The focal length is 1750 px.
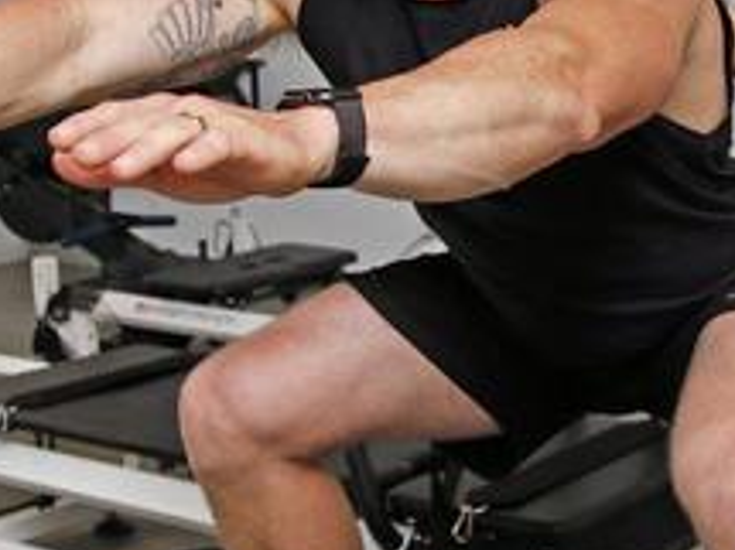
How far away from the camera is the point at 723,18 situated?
1.87 m

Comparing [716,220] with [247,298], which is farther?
[247,298]

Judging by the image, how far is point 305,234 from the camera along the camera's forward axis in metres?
6.62

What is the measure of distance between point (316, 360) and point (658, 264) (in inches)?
15.5

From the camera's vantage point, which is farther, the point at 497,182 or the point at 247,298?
the point at 247,298

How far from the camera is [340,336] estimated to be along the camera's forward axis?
197 cm

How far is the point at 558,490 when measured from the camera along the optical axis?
9.02 ft

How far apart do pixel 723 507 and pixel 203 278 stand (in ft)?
10.6

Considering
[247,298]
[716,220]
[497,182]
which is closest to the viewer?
[497,182]

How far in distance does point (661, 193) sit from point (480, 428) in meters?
0.40

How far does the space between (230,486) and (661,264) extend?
0.54m

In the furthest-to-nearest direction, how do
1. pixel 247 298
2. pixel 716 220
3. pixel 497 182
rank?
pixel 247 298
pixel 716 220
pixel 497 182

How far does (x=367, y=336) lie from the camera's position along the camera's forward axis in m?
1.96

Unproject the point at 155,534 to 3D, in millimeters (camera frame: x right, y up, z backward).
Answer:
(-471, -576, -3931)

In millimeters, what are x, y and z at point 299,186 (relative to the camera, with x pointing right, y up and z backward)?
(-45, 59, -1161)

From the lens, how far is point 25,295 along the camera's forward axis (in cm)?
654

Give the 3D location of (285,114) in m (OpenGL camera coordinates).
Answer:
(-0.06, 0.11, -1.19)

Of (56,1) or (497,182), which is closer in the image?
(497,182)

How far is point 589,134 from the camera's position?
134cm

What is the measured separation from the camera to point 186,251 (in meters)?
6.67

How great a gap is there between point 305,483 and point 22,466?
1481 millimetres

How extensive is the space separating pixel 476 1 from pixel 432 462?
1.15 m

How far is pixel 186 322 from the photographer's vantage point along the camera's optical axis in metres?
4.47
